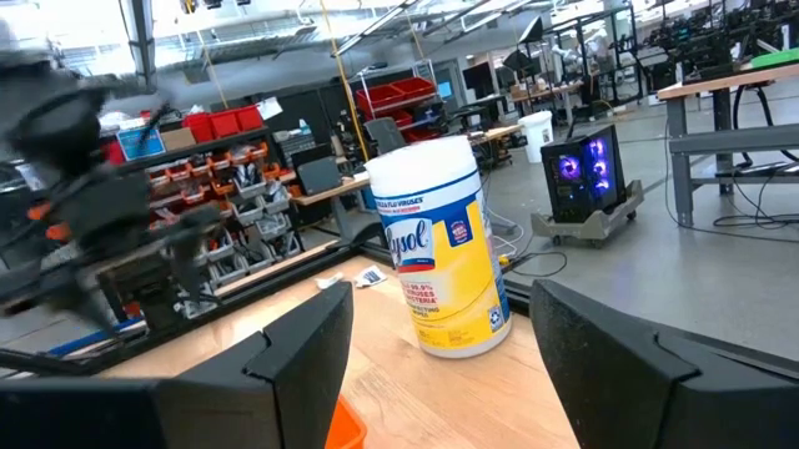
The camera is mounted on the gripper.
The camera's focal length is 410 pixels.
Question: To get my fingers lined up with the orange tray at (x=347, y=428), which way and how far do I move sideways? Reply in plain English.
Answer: For the orange tray at (x=347, y=428): 2 inches to the left.

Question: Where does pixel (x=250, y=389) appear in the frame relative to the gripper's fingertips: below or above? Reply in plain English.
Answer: In the frame, pixel (x=250, y=389) is below the gripper's fingertips.

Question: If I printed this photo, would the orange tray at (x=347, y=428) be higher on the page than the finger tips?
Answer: No.

